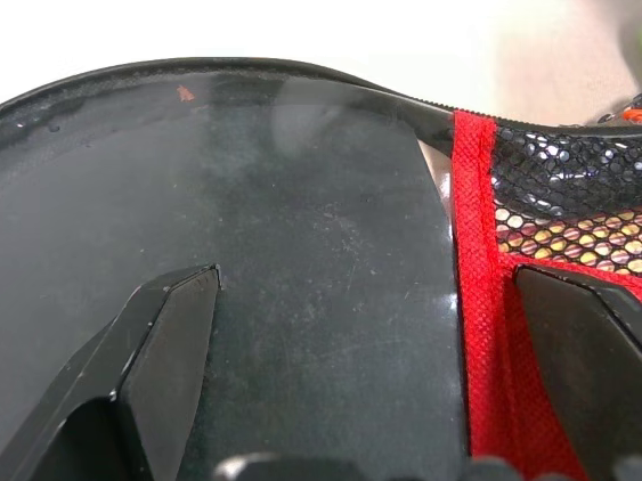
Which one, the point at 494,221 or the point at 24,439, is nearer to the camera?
the point at 24,439

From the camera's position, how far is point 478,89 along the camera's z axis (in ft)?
0.53

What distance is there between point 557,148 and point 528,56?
3.00 inches

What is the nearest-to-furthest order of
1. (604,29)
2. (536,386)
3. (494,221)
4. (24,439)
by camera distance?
(24,439)
(536,386)
(494,221)
(604,29)

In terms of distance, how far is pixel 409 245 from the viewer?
112 millimetres

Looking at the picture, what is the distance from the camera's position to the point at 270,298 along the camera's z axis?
10.8 cm

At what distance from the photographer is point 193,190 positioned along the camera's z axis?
0.12m

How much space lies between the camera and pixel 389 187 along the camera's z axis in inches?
4.73

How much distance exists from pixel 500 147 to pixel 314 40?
9.7 cm

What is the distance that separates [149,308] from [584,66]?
175 millimetres

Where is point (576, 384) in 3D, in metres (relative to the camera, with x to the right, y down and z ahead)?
(0.045, 0.026, 0.078)

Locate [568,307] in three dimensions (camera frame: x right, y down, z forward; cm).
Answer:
(4.6, 1.2, 8.1)

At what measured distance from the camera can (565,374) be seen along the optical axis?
82 millimetres

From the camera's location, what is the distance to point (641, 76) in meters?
0.16

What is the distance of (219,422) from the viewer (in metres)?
0.09

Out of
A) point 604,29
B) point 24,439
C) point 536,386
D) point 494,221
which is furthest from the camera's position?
point 604,29

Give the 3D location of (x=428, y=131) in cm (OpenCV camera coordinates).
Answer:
(3.0, -3.0, 12.5)

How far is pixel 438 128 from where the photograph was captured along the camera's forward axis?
4.88 inches

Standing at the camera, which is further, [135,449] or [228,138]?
[228,138]

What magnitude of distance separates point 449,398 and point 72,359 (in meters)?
0.07

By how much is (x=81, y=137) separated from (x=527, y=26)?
0.17 meters

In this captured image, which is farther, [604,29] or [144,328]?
[604,29]

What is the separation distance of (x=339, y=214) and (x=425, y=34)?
0.345 feet
